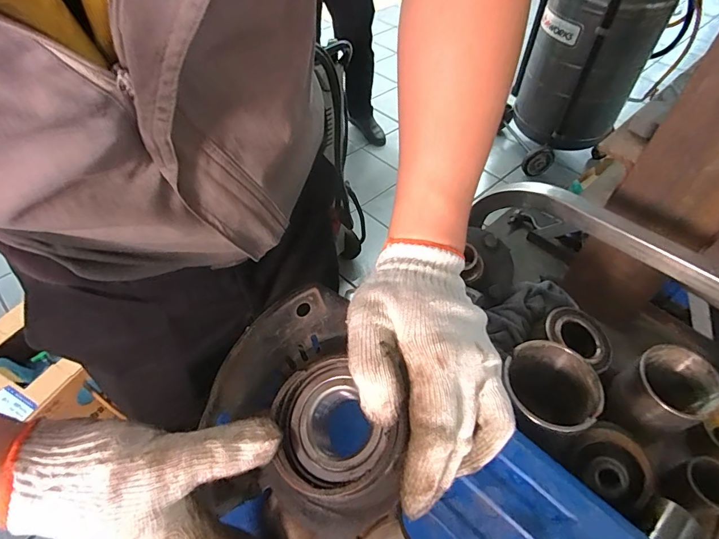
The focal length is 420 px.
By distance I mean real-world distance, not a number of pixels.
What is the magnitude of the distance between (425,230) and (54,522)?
0.839 ft

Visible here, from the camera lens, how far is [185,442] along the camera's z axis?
22.6 cm

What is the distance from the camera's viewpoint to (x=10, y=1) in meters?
0.12

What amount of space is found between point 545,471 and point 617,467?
10.4 cm

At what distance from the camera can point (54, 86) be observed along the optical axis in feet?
0.53

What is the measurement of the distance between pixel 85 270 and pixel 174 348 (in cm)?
15.7

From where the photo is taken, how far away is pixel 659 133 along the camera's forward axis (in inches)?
19.58

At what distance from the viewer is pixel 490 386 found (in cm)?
25.2

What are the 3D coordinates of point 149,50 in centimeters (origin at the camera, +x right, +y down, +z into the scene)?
(-7.7, -8.1, 15.6)

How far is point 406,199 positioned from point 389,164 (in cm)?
182.1

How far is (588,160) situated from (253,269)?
1956 mm

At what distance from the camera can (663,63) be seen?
2.14 m

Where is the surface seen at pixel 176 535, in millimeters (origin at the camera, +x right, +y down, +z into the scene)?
(-95, 139, 221)

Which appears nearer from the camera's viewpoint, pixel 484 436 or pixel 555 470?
pixel 484 436

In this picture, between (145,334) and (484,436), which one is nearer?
(484,436)

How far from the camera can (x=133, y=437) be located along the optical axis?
0.22m

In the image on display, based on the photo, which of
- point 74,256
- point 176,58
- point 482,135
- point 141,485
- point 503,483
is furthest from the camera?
point 74,256

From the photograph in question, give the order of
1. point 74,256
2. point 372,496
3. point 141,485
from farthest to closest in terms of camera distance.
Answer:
1. point 74,256
2. point 372,496
3. point 141,485

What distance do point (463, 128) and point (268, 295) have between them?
0.35m

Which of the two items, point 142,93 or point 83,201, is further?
point 83,201

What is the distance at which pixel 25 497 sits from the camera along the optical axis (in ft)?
0.67

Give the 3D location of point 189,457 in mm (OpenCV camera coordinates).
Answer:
(-89, 99, 222)

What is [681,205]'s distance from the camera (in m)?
0.50
